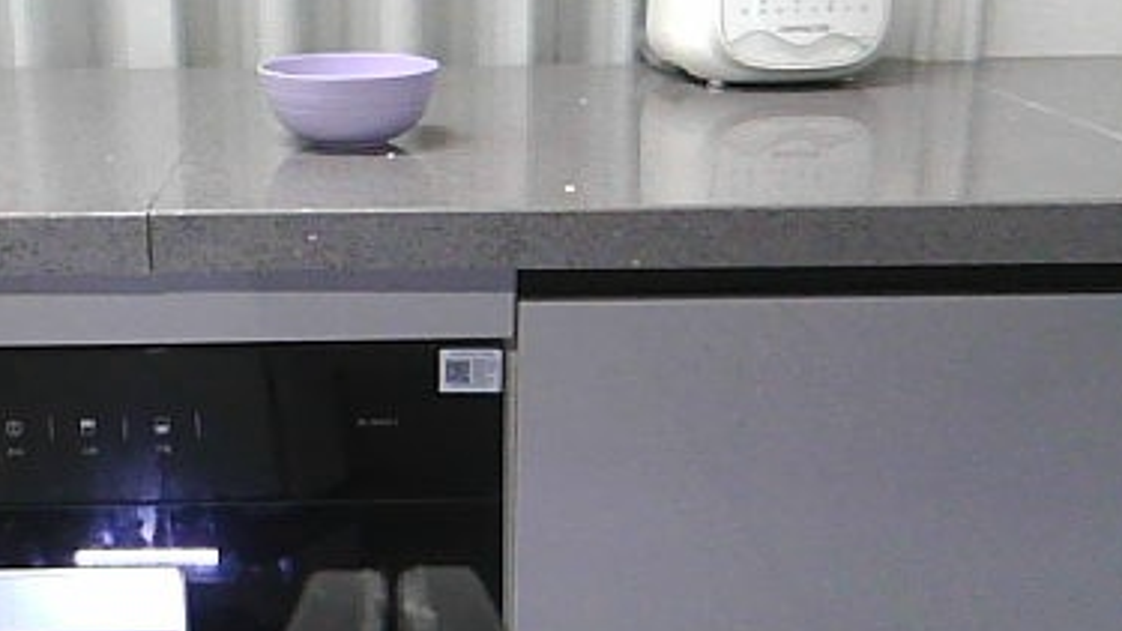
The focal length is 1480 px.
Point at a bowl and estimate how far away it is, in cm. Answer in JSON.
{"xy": [342, 100], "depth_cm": 105.4}
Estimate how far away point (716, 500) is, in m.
0.97
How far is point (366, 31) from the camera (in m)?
1.53
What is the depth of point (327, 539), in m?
0.97
